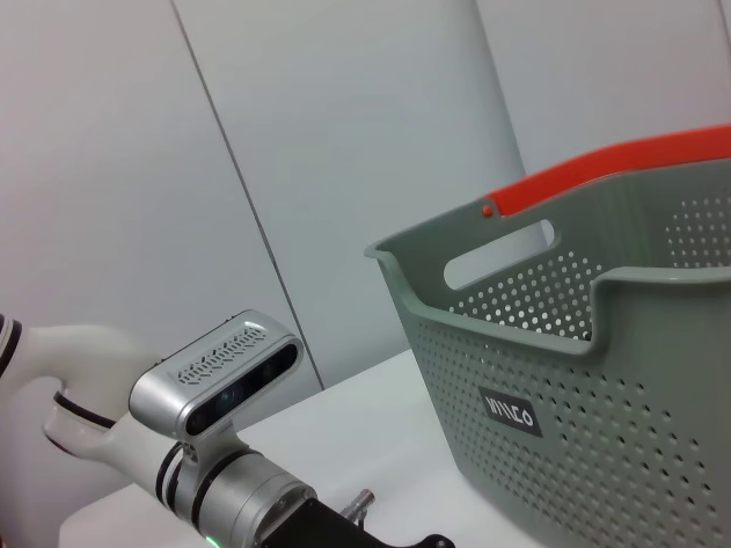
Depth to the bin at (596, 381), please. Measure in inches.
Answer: 12.4 inches
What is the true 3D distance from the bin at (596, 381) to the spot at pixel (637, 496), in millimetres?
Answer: 58 millimetres
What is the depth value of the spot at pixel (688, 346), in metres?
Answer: 0.259 metres
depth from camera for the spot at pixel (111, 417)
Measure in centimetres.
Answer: 47.0 centimetres
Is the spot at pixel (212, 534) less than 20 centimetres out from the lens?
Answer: No
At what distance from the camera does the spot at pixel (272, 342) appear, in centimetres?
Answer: 41.8 centimetres
